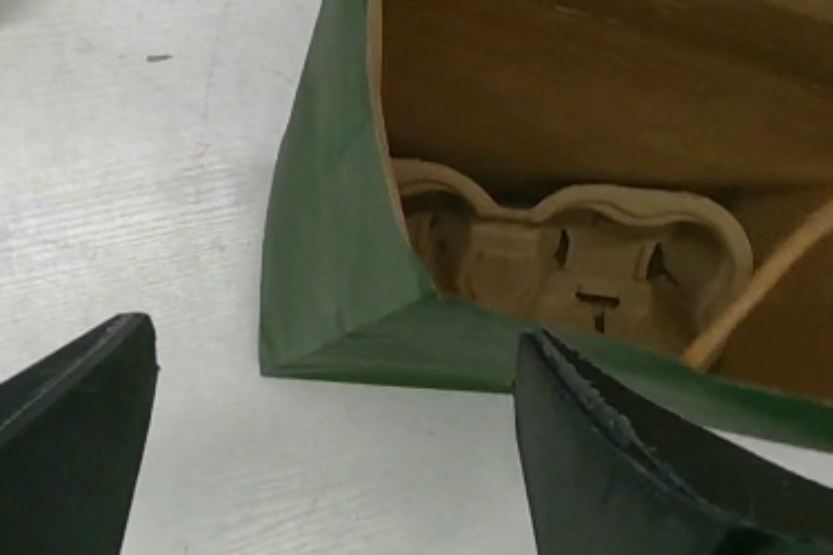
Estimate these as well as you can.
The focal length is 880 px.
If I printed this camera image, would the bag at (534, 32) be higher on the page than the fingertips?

Yes.

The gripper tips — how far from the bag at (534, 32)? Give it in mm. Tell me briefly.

The bag at (534, 32) sits 155 mm from the gripper's fingertips.

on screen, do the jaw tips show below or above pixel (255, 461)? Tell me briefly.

The jaw tips appear above pixel (255, 461) in the picture.

